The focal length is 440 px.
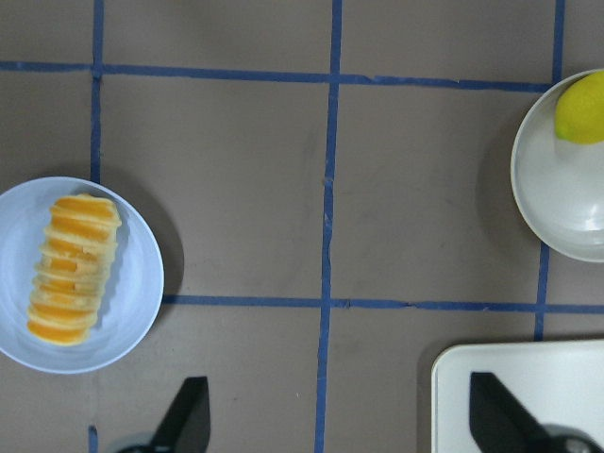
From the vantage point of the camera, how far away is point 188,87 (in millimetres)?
451

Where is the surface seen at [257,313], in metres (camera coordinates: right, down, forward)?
(-0.050, 0.094, 0.472)

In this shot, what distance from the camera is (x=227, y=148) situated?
45.7 cm

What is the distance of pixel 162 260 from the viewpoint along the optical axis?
1.524 ft

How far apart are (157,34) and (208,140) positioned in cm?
11.7

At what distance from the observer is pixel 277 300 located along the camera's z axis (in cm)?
47.1

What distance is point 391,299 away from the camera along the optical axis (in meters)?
0.47

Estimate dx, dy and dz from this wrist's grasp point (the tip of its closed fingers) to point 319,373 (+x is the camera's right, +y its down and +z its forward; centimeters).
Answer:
(0.5, 10.2, 31.9)

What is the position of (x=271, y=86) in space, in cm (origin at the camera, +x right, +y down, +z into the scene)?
(-3.4, -14.5, 45.4)

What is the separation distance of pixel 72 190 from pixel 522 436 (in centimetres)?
44.7

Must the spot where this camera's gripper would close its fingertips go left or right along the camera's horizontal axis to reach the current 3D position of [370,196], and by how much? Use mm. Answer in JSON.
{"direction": "right", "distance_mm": 59}

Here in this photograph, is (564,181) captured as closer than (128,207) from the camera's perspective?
No

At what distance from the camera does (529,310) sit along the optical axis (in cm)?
48.2

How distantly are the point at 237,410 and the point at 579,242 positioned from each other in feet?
1.35

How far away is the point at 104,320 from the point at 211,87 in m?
0.27

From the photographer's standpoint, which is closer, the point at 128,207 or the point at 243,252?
the point at 128,207

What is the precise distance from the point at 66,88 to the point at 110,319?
0.798 ft

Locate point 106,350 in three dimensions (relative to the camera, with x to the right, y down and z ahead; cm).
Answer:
(-20.6, 12.9, 45.6)

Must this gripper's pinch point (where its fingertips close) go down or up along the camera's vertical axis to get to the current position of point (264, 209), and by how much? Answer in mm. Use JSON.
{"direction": "up", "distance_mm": 76}

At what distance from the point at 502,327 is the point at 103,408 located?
1.457ft

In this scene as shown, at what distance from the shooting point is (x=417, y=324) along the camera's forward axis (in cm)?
47.8

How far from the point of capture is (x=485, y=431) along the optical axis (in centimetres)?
13.3

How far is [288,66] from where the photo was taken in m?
0.45

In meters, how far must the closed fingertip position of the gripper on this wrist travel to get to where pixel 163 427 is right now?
0.07
